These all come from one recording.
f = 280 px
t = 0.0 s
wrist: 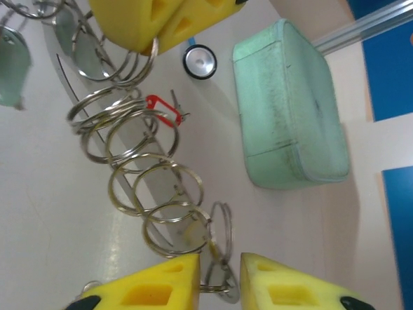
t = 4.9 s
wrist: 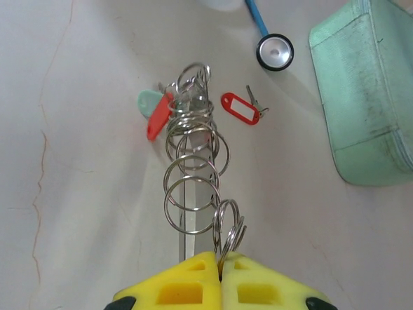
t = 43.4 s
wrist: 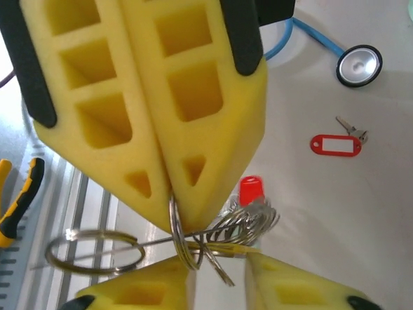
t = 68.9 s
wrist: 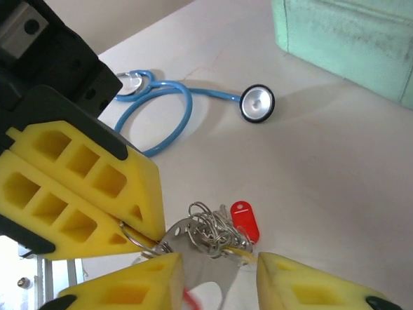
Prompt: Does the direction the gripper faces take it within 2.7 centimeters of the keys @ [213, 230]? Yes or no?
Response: yes

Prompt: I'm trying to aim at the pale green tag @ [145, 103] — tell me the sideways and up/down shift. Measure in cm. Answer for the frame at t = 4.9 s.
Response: 6.4 centimeters to the left and 1.6 centimeters up, roughly.

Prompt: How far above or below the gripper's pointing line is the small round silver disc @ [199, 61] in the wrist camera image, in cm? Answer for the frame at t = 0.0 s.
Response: Go 3.6 centimeters up.

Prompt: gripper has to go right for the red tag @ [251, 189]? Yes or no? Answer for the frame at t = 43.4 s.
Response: yes

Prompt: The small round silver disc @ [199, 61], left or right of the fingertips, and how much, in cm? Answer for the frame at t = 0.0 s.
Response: I'd say 2.7 centimeters to the left.

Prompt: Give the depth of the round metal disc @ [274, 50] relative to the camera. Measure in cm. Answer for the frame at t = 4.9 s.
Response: 33.2 centimeters from the camera.

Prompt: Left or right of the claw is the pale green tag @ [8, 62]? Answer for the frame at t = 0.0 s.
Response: Left.

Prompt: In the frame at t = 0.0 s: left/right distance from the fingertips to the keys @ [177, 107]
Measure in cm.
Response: My estimate is 5.1 centimeters to the left.

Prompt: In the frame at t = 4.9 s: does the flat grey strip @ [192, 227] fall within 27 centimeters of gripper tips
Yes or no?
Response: yes

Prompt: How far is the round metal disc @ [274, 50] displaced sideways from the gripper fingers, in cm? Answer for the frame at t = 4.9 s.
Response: Maybe 6.6 centimeters to the right.

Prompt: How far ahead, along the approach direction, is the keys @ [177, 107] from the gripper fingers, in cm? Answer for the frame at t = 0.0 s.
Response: 26.0 centimeters in the pointing direction.

